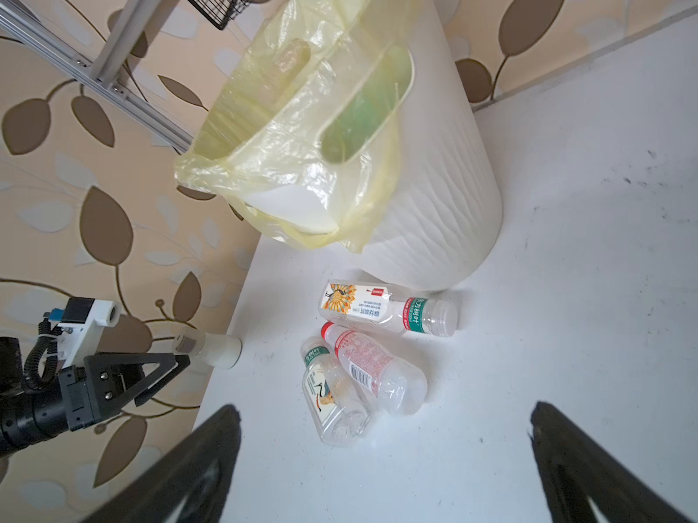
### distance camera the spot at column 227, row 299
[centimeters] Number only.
83.0

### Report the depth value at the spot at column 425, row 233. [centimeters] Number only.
29.4

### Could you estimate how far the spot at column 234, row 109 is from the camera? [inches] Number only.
14.3

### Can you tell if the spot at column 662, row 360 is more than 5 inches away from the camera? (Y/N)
Y

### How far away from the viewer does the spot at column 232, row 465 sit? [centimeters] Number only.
9.9

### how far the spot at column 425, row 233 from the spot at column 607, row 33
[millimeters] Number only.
422

